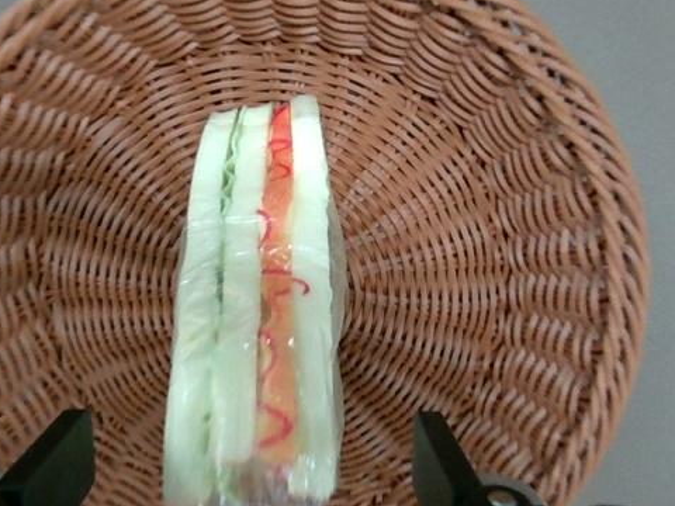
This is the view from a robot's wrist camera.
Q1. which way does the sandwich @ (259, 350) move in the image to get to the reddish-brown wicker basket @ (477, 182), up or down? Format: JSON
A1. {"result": "up"}

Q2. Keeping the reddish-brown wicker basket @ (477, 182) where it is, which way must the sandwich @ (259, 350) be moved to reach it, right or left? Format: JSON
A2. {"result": "right"}

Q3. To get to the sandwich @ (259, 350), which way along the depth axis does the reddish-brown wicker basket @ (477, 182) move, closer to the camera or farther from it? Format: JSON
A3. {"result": "closer"}

